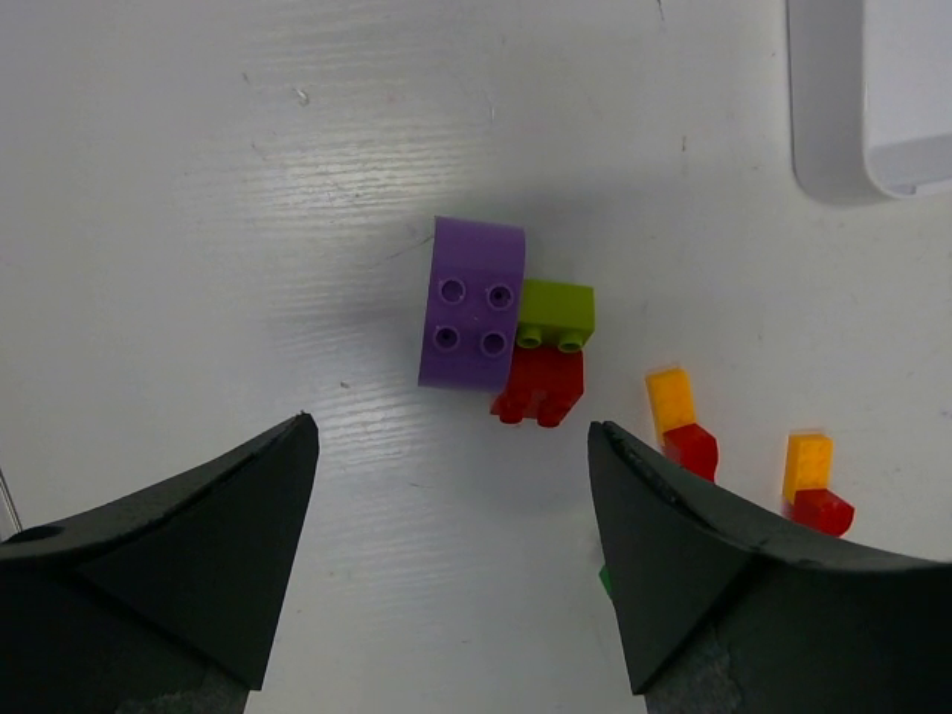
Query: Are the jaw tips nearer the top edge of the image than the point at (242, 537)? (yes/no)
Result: Yes
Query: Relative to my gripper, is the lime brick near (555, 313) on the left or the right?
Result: Right
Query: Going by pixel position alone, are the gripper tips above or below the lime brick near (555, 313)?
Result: Below
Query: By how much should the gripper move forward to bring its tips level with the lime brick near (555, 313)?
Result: 2.8 in
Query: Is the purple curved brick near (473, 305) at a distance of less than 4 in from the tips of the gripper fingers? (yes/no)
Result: Yes
